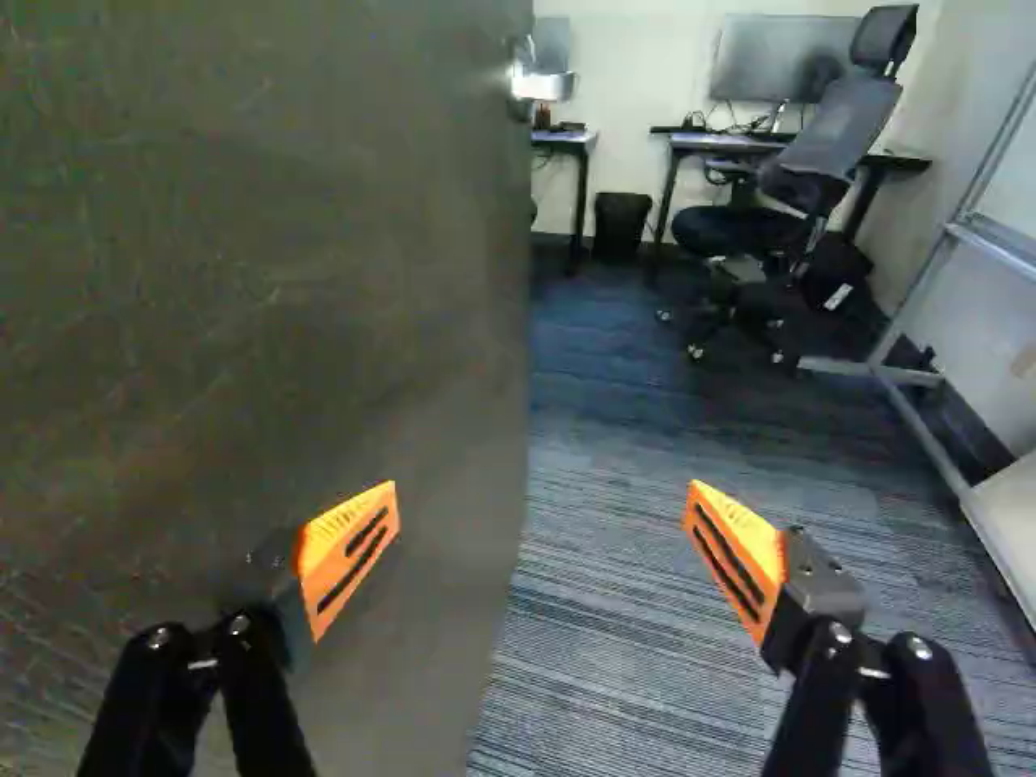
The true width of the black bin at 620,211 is 1.0 feet.
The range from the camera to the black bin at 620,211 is 8.1 feet.
